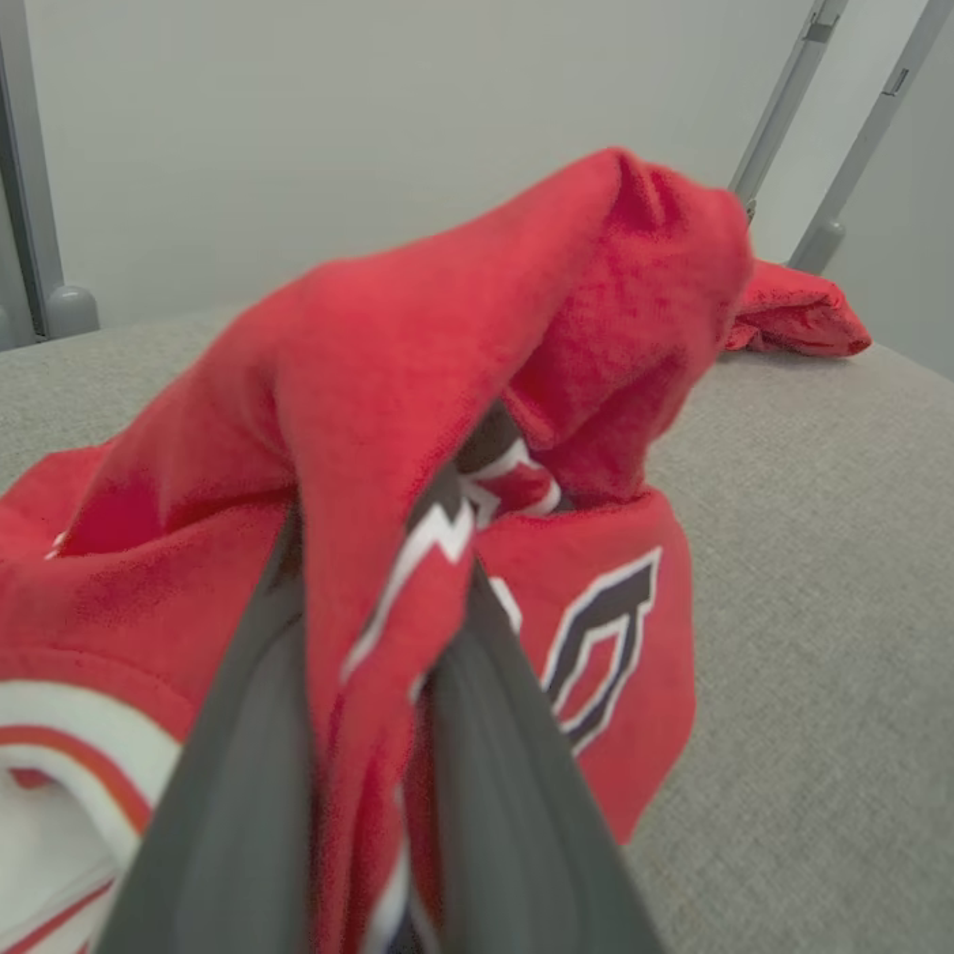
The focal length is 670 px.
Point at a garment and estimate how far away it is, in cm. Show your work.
Location: (798, 316)
Edges: (798, 351), (804, 273)
Span in pixels = sqrt((804 - 798)**2 + (351 - 273)**2) = 78 px
True span ~ 4.1 cm
Distance = focal length * true span / span in pixels = 670 * 4.1 / 78 = 35.2 cm
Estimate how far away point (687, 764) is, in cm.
17.3
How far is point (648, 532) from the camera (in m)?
0.114
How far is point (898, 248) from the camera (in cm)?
95.3
